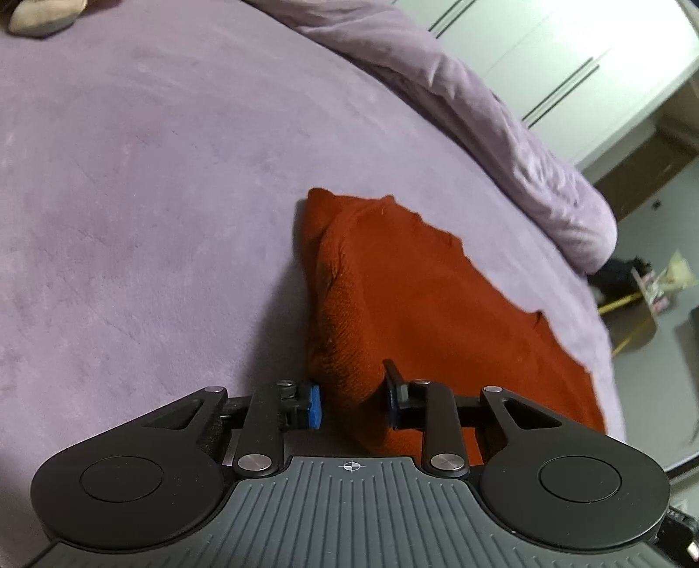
Input: Could you estimate how far the point at (x=132, y=101) is from the camera, in centimeters? Leave out the unit.
Output: 19.3
Input: What is the depth value of the point at (x=139, y=455), in centimeters? Leave out the unit.
Output: 5.5
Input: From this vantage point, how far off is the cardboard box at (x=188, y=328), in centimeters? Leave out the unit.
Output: Not in frame.
Input: Where in the image do you see the rust-red knitted garment, and how far from the camera (in centimeters)?
Output: (x=429, y=297), 24.8 cm
Input: Could you estimate how far the rolled purple duvet at (x=503, y=130) is from the camera, in centimeters? Leave out the unit.
Output: 62.9
Input: Estimate the true distance between the purple bed cover at (x=153, y=198) and the point at (x=458, y=82). In centimeters, please. Leave out the unit.
Output: 70.3
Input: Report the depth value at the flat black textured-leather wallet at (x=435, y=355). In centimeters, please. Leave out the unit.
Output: Not visible.
